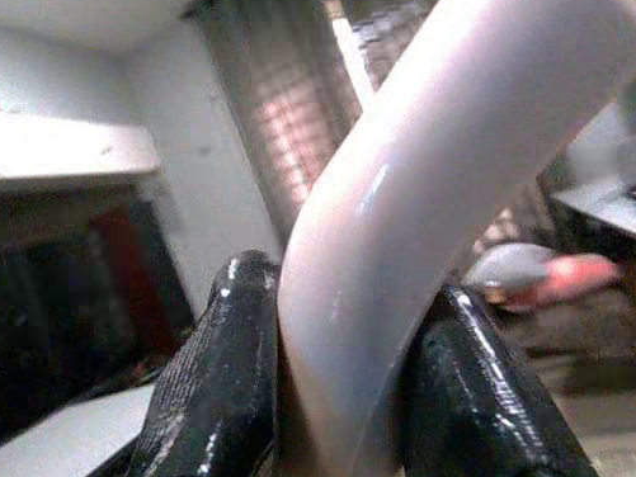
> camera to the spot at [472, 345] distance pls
0.065m
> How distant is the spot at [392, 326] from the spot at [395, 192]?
0.017m
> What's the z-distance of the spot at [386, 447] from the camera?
0.072m
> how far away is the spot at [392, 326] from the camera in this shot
0.067m
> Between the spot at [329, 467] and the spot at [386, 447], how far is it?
0.008m
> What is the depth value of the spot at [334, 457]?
0.070m
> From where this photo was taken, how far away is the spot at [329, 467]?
0.071m
